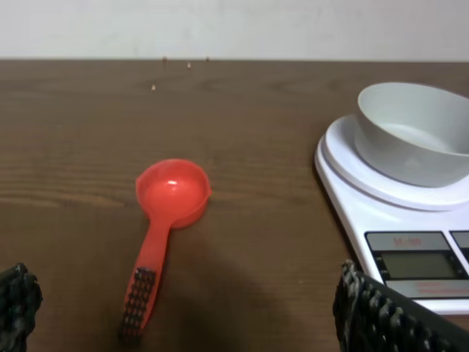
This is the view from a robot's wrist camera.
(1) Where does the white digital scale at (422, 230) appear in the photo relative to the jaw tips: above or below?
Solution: above
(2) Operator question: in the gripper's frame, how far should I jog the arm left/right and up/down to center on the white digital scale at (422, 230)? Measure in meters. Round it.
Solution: right 0.19 meters; down 0.08 meters
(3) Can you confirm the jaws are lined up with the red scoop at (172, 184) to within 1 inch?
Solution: no
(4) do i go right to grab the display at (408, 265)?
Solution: yes
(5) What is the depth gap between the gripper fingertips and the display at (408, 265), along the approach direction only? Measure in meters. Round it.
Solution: roughly 0.11 meters
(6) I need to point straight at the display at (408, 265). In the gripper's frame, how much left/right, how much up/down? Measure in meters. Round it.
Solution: right 0.17 meters; down 0.09 meters
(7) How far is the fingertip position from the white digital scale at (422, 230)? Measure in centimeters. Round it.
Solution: roughly 25 centimeters
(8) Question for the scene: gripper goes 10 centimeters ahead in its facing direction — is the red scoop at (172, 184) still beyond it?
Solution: yes
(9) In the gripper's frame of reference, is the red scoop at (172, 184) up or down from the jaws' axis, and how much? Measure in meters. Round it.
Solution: down 0.07 meters
